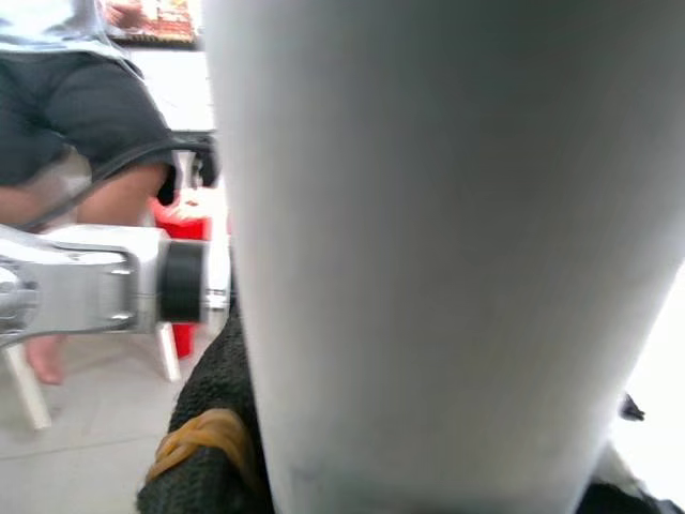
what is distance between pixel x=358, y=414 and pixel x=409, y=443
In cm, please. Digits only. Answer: 0.9
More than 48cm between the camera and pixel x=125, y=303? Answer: no
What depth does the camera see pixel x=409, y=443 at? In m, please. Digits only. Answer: 0.064
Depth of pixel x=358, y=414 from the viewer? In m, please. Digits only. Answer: 0.063
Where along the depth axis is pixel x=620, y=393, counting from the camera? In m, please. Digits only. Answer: 0.069
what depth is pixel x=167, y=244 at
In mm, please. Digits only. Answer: 259
